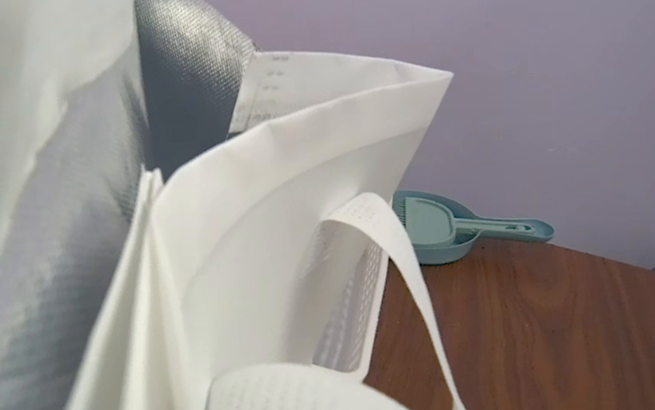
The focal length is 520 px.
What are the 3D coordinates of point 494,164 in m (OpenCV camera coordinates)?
(0.180, -0.043, 0.654)

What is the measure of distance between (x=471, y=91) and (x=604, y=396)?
31.2 cm

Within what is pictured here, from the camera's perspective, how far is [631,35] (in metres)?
0.568

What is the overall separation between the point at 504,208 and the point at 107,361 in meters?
0.650

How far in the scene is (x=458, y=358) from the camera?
44.9 cm

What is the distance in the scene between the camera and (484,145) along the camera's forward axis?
25.47 inches

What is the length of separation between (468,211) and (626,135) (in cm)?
16.2

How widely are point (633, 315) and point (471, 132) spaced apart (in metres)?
0.226

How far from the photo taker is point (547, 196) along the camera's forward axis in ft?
2.153

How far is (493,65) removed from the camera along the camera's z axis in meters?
0.609

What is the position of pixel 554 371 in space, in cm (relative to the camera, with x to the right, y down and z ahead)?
(17.0, 12.3, 46.0)

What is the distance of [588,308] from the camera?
542 millimetres

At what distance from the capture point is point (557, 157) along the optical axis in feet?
2.085

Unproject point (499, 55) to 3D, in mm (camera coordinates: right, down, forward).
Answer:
(170, -147, 603)

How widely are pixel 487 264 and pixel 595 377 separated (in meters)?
0.139

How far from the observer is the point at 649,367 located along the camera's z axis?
1.602 ft

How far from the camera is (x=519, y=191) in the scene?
0.661m
